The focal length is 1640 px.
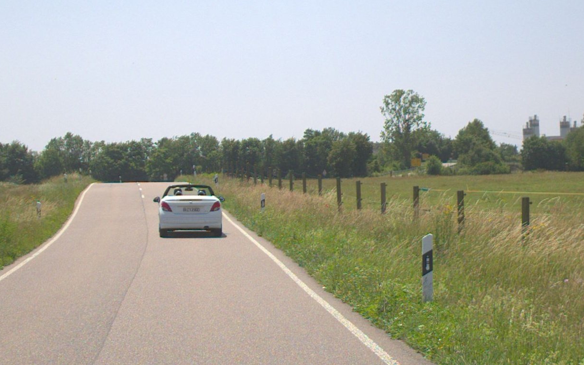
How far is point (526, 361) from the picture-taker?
40.8 feet

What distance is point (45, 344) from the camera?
1685 cm

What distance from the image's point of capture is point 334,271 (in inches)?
1086

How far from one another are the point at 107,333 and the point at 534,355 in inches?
256

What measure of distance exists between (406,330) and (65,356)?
361 cm

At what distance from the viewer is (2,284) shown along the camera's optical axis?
27.9 metres

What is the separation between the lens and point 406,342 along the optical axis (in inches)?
653

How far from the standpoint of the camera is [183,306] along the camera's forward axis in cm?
2154

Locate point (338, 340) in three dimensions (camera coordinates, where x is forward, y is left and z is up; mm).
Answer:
(16826, -475, -1619)

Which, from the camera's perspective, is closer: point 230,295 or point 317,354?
point 317,354

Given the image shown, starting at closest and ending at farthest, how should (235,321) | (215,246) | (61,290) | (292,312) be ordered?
(235,321), (292,312), (61,290), (215,246)

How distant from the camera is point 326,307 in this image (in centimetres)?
2134

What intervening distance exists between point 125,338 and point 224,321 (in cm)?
236

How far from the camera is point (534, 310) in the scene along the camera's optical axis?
1797cm

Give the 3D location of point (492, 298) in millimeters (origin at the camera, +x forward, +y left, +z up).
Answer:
(18536, -2258, -1308)

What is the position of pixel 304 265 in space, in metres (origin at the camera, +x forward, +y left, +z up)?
(31.09, -0.24, -1.56)

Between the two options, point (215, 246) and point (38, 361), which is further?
point (215, 246)

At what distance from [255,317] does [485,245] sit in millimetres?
7918

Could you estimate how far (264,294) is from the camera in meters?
23.8

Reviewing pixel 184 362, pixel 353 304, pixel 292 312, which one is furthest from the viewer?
pixel 353 304

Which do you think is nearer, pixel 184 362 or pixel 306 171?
pixel 184 362

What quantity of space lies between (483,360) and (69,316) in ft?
26.8

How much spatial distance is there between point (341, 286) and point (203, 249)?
39.6 ft
